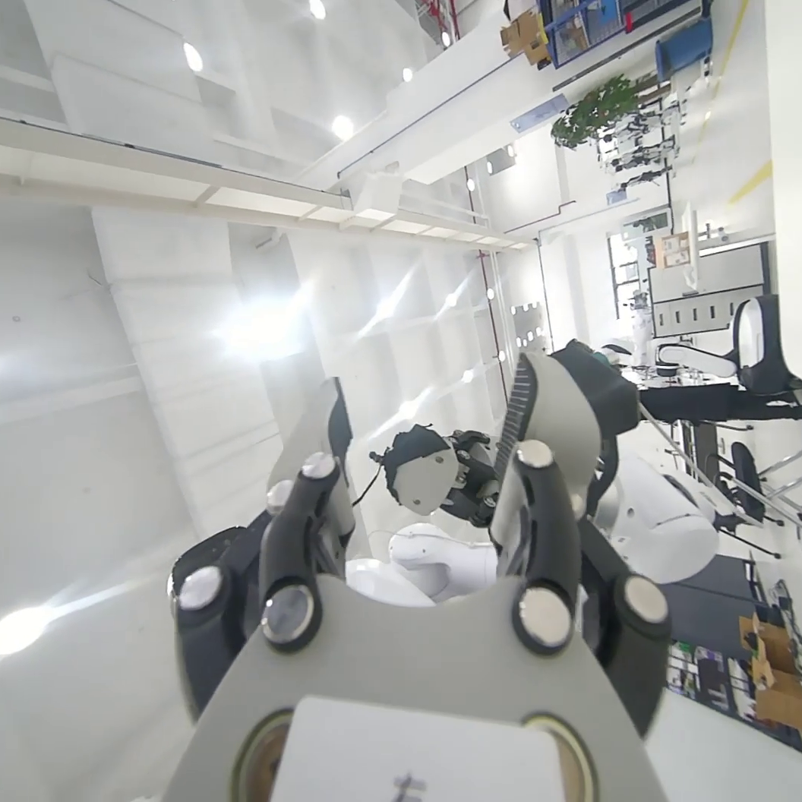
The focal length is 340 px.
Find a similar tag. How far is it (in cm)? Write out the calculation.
Position in the image: (422, 747)
Endpoints: (285, 749), (560, 749)
Apparent span = 560 - 285 = 275 px
Physical span: about 3.9 cm
Distance = focal length * physical span / apparent span = 340 * 3.9 / 275 = 4.8 cm
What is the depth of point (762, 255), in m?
2.695
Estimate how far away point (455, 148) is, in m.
4.497
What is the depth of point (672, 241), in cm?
243.3
